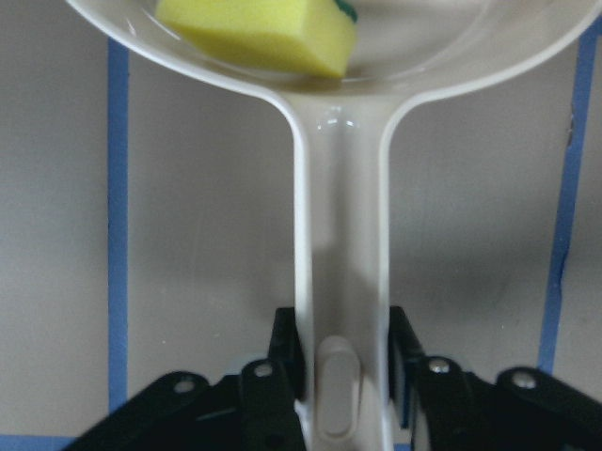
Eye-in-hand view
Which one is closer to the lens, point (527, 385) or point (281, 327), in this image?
point (527, 385)
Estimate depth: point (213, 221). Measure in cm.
22.7 centimeters
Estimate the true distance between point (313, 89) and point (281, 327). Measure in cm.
8.7 centimeters
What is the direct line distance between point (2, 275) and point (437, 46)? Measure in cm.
23.9 centimeters
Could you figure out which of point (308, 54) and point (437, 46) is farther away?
point (437, 46)
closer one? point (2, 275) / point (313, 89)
point (313, 89)
